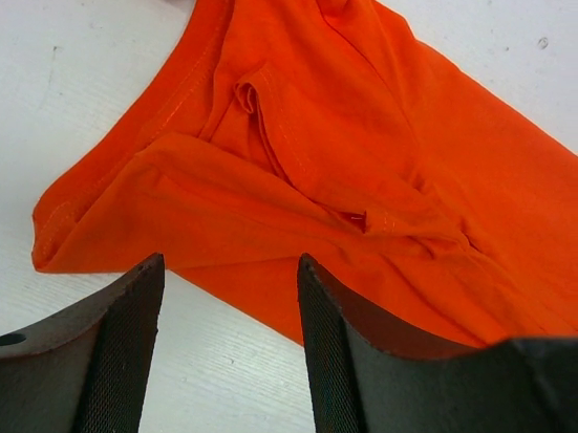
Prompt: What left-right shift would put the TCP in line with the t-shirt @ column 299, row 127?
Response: 0.040 m right.

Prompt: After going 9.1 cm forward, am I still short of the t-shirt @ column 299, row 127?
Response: Yes.

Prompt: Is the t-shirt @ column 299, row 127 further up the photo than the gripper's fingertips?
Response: Yes.

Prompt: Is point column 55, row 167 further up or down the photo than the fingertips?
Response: Up.

